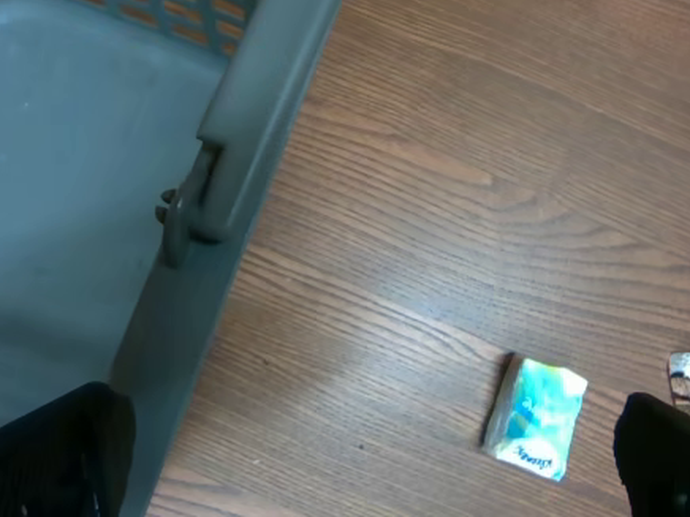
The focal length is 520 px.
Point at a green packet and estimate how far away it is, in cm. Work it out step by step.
Position in the image: (537, 407)
Opposite edges: (521, 467), (549, 366)
Size in the image = √((549 - 521)² + (467 - 366)²) = 105 px
True size ≈ 7.1 cm
Depth = focal length · true size / size in the image = 520 · 7.1 / 105 = 35.2 cm
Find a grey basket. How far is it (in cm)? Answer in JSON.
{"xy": [59, 57], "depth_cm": 37.9}
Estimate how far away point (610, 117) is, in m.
0.42
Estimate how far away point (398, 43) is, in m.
0.41
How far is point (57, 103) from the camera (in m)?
0.37
